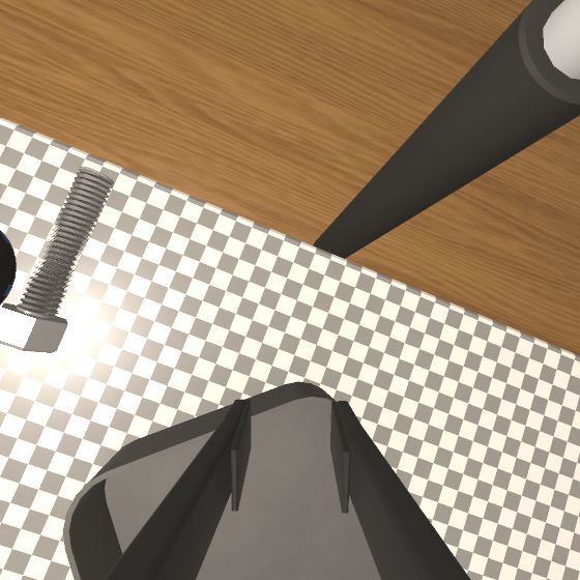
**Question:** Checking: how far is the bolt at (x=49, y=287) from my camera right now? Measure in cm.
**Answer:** The camera is 19.7 cm from the bolt at (x=49, y=287).

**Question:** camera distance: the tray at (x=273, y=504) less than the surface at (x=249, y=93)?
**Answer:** Yes

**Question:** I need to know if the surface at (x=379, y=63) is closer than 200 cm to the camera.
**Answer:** Yes

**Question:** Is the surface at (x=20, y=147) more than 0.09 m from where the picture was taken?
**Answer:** Yes

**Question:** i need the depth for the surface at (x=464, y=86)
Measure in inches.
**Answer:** It's 12.5 in away.

